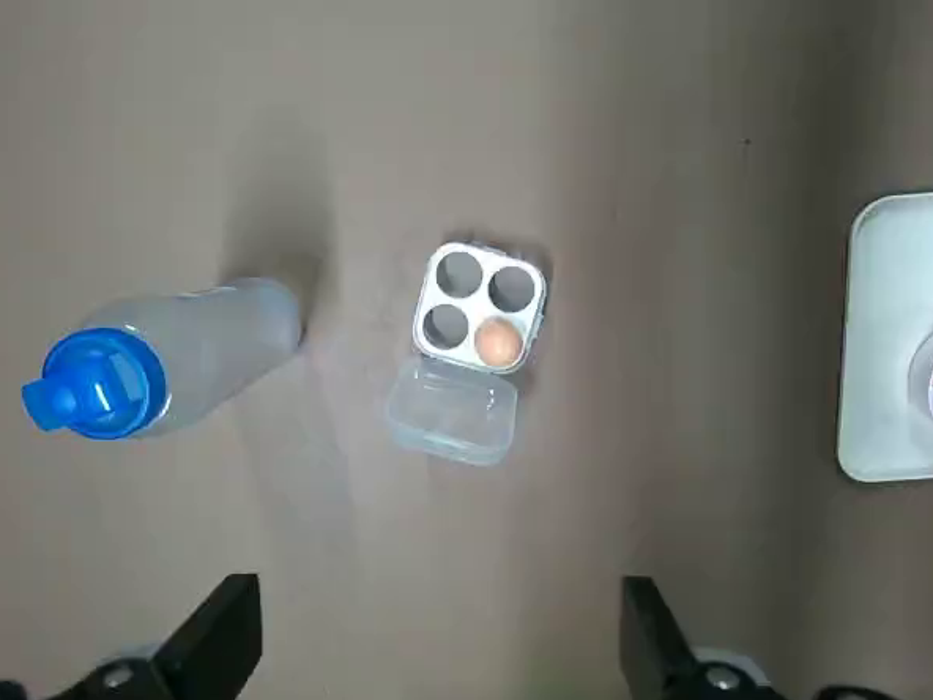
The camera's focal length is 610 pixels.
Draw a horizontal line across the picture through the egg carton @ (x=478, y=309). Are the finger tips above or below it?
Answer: Below
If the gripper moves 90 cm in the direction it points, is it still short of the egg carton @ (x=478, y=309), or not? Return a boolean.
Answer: False
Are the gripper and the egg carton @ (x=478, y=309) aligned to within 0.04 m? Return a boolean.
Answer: False
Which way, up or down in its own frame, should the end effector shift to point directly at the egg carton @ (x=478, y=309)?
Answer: Up
